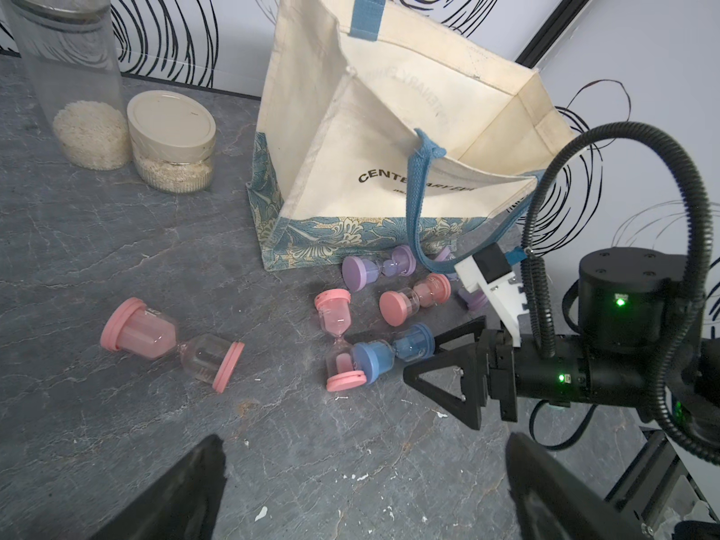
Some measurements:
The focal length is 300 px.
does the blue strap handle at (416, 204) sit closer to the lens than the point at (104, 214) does Yes.
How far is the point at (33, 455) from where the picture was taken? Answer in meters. 0.218 m.
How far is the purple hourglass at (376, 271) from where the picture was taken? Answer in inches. 15.9 in.
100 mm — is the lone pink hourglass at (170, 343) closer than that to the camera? No.
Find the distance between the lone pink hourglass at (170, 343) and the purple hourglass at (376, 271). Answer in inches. 9.5 in.
